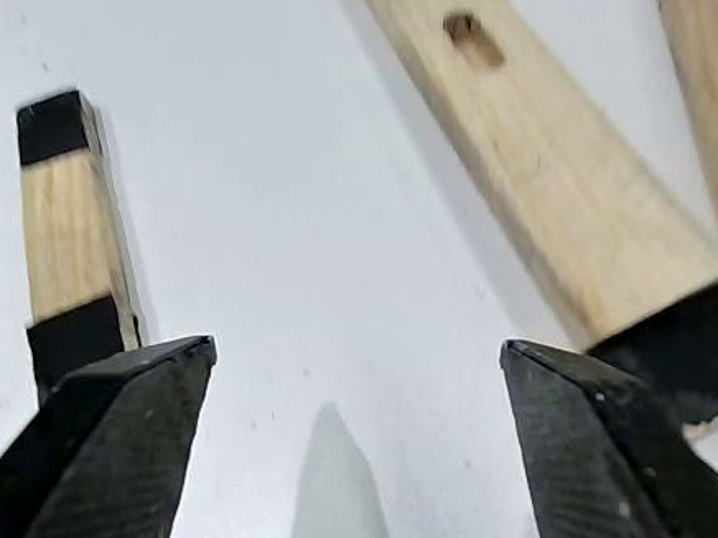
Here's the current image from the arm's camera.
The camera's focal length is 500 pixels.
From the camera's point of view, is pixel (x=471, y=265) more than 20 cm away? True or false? false
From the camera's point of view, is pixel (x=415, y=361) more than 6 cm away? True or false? true
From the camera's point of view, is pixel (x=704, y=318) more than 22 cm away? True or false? false
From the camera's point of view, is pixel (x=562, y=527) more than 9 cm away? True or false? false
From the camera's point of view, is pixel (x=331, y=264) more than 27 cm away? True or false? false
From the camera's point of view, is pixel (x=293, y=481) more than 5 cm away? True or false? true
